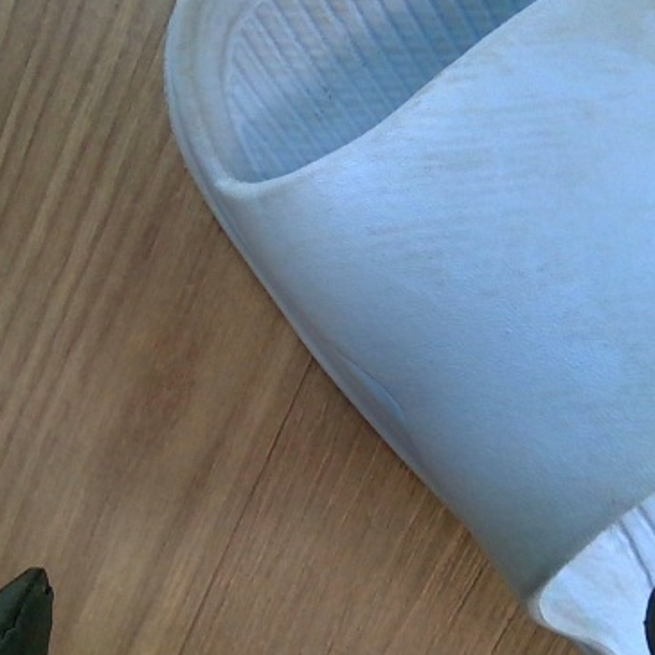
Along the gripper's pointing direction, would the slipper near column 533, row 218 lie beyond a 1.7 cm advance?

yep

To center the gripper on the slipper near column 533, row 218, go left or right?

right

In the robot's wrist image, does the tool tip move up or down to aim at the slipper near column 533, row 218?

up

